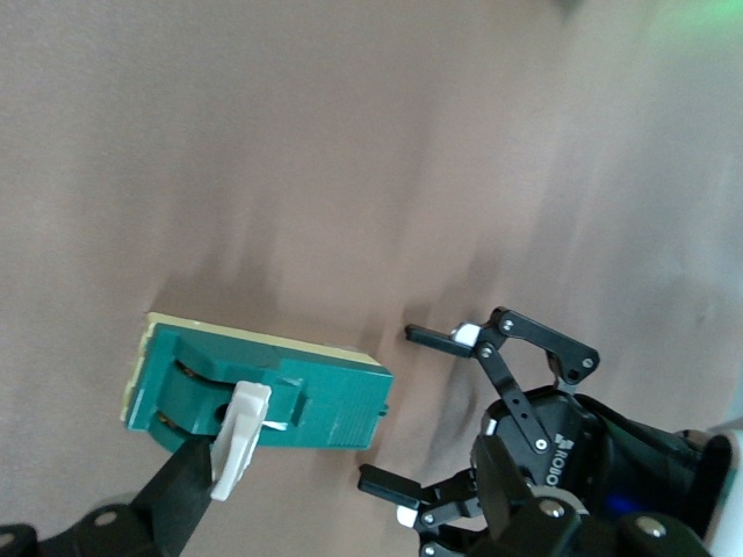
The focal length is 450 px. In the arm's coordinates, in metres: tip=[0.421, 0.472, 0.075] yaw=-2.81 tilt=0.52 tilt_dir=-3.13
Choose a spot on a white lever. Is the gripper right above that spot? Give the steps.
White lever: at (238, 435)
Where the gripper would land: (299, 388)
Error right in the picture ≈ -0.036 m
Error up in the picture ≈ 0.013 m (as if seen from straight overhead; perspective puts the point's pixel below the landing spot)
Picture right, in the arm's axes = (cos(yaw), sin(yaw)) = (cos(-2.81), sin(-2.81)) = (-0.946, -0.326)
Picture up, in the arm's axes = (-sin(yaw), cos(yaw)) = (0.326, -0.946)
Move = error right × picture right + error up × picture up = -0.036 × (-0.946, -0.326) + 0.013 × (0.326, -0.946) = (0.038, -0.001) m
New position = tip + move = (0.421, 0.472) + (0.038, -0.001) = (0.459, 0.471) m
Length of the move = √(0.038² + (-0.001)²) = 0.038 m
Lined up (within 0.02 m)? 0.038 ≥ 0.02, so no
